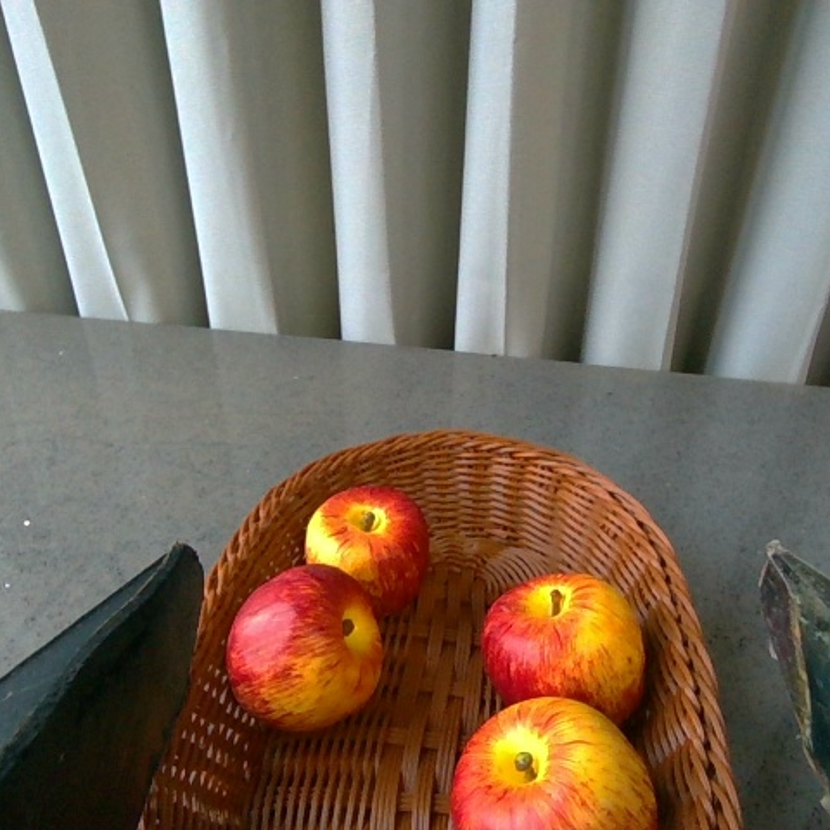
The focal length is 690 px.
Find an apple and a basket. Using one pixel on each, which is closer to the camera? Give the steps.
Apple: at (303, 647), depth: about 29.1 cm
Basket: at (519, 510), depth: about 44.2 cm
Comparison: 29.1 < 44.2
Closer: apple
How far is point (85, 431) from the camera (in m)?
0.59
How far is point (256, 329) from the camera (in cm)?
75.6
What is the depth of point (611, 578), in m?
0.38
